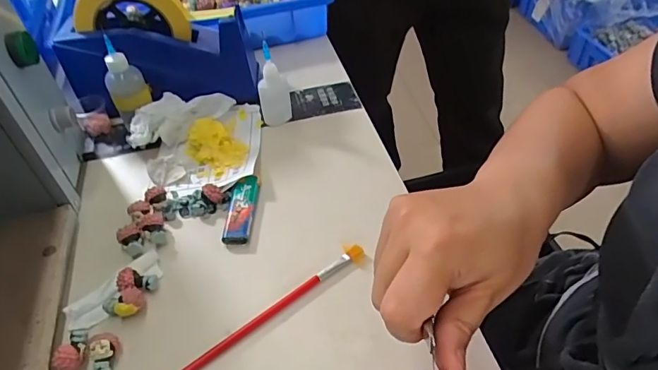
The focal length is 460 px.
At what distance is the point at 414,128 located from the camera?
1535 millimetres

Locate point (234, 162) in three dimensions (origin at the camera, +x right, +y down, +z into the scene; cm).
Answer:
(-9.6, -2.3, 46.4)

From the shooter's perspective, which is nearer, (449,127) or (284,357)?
(284,357)

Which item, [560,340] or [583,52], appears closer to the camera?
[560,340]

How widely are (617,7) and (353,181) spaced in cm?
209.7

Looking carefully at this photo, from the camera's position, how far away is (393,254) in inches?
8.47

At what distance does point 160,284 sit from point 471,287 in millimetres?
261

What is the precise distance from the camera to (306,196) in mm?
439

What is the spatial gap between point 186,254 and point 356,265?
0.147 metres

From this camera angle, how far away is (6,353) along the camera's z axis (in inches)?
12.63

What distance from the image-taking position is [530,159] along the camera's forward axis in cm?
28.0

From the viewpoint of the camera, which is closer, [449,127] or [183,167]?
[183,167]

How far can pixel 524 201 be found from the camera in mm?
239

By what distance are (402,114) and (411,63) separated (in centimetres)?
18.0

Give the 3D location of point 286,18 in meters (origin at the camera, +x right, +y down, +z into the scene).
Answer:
(-0.056, -0.221, 0.605)

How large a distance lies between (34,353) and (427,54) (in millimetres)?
875

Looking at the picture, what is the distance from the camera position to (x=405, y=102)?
1449 millimetres

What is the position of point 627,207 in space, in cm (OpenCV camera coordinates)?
(19.1, 1.5, 29.3)

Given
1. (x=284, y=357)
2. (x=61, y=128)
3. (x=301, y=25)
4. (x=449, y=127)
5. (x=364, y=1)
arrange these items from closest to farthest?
(x=284, y=357)
(x=61, y=128)
(x=301, y=25)
(x=364, y=1)
(x=449, y=127)

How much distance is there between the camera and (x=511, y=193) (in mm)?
240

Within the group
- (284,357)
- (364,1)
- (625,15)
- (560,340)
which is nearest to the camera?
(284,357)

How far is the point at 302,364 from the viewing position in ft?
1.045

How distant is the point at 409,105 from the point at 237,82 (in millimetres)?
980
